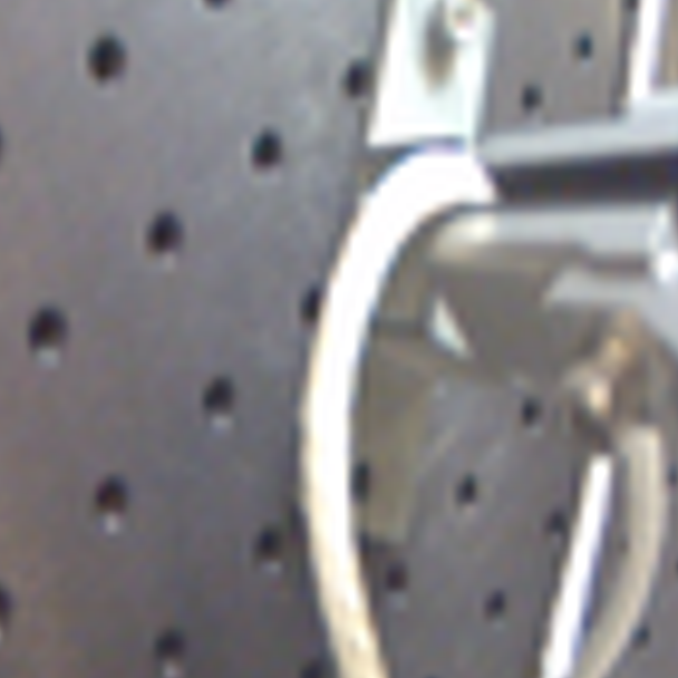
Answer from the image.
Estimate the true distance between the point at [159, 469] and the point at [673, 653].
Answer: About 18.8 centimetres, straight-line.
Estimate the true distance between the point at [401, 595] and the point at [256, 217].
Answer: About 7.1 centimetres, straight-line.
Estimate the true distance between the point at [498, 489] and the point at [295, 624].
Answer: About 6.1 centimetres, straight-line.
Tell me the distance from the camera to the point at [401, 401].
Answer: It's roughly 20.4 centimetres from the lens.
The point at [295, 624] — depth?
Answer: That's 19.4 centimetres.
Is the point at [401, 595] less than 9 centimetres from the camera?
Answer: No
